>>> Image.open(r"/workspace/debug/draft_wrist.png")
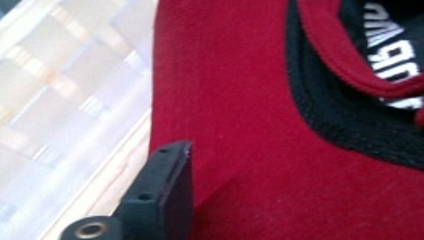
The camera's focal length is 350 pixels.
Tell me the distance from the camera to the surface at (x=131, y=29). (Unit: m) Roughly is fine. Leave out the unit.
0.22
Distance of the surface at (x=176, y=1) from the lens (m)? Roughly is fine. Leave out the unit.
0.22
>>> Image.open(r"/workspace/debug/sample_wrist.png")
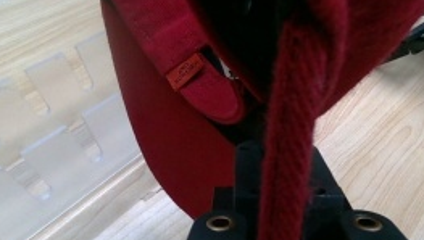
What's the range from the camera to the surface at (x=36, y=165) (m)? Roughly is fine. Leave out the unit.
0.20
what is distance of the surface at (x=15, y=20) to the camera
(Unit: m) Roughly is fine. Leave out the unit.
0.42
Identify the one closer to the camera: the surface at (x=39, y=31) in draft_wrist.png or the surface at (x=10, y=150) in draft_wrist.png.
surface at (x=10, y=150) in draft_wrist.png
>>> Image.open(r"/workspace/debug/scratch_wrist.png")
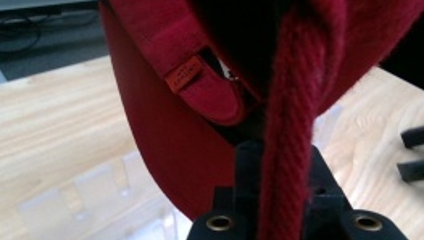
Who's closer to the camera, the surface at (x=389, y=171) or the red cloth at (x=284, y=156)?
red cloth at (x=284, y=156)
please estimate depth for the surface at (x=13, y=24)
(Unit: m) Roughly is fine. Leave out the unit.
1.94
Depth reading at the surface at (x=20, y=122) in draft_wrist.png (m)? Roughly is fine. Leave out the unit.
0.19
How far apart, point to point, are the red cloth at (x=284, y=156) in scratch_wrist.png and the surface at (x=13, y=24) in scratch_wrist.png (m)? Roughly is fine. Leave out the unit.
2.21
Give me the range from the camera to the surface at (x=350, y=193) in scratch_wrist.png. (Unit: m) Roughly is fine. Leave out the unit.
0.35
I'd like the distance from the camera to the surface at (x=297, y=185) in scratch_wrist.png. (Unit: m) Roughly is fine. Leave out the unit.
0.06
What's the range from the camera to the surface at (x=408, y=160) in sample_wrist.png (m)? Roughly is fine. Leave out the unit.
0.26
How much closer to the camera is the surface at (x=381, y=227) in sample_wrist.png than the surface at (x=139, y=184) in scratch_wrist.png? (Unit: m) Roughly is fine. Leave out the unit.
0.23
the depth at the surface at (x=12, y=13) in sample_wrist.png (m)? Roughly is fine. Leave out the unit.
0.43
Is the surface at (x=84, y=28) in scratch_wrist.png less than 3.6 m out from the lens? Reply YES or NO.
YES
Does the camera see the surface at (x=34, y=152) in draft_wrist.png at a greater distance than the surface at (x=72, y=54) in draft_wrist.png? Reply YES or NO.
NO
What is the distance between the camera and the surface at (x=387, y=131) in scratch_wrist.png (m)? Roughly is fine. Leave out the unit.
0.45
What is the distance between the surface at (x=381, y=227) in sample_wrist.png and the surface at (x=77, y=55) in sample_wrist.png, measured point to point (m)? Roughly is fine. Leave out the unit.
0.25
